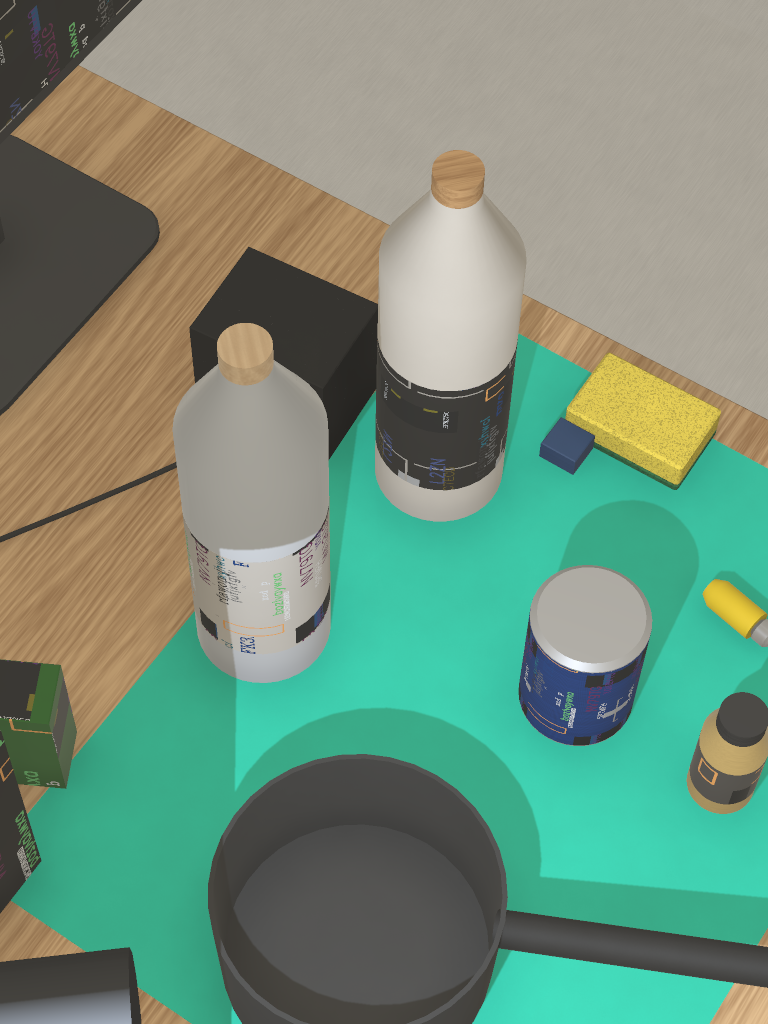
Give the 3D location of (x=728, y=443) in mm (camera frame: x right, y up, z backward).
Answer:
(239, 47, -1509)

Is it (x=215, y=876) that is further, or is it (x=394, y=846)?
(x=394, y=846)

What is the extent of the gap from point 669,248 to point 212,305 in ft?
4.620

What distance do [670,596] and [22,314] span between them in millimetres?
498

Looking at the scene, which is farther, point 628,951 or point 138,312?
point 138,312

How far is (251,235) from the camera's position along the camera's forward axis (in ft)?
5.244

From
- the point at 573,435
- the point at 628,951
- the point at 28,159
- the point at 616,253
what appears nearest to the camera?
the point at 628,951

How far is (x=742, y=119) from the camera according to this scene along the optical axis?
2.871 metres

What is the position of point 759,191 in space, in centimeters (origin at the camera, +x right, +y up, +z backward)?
(48.4, 41.3, -280.7)

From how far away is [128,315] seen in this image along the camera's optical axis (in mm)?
1559

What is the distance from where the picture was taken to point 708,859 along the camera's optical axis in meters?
1.348

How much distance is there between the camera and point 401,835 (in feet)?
4.425

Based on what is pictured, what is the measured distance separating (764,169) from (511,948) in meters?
1.793

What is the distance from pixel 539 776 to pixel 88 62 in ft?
5.846

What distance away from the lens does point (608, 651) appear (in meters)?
1.298

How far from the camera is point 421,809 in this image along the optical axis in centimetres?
131.1

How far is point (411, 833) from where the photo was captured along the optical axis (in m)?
1.346
